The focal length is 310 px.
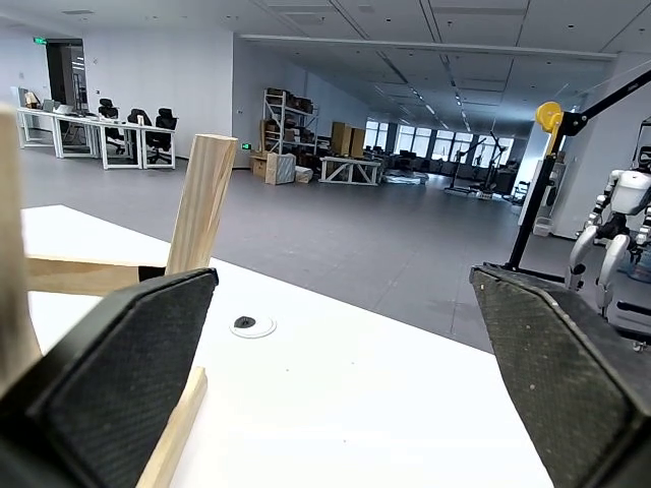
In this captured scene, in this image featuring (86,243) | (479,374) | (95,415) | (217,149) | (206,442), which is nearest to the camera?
(95,415)

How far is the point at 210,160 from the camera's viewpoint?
0.19m

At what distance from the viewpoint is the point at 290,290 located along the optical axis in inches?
20.07

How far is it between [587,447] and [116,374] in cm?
8.5

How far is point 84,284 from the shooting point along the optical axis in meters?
0.22

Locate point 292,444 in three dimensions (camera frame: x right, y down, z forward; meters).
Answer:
(-0.038, 0.156, 0.260)

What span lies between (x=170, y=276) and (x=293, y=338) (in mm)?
325

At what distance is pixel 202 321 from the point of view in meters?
0.09

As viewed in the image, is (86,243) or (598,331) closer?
(598,331)

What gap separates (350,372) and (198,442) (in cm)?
16.1

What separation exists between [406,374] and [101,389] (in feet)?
1.13

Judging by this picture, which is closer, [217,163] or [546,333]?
[546,333]

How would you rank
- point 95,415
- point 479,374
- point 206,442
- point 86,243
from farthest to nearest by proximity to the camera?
1. point 86,243
2. point 479,374
3. point 206,442
4. point 95,415

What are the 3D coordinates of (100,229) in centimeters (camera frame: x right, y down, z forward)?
(-50.2, -6.2, 65.2)

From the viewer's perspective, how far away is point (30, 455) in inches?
1.68

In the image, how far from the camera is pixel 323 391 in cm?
31.8

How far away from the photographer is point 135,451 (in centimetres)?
6.1

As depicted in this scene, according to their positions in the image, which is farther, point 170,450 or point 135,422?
point 170,450

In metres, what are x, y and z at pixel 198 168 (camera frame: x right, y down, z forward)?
(-0.087, -0.056, 0.192)

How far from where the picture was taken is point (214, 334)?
381 millimetres

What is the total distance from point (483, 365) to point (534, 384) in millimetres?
363

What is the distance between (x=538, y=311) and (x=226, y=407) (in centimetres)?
29.2

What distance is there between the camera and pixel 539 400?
67 mm
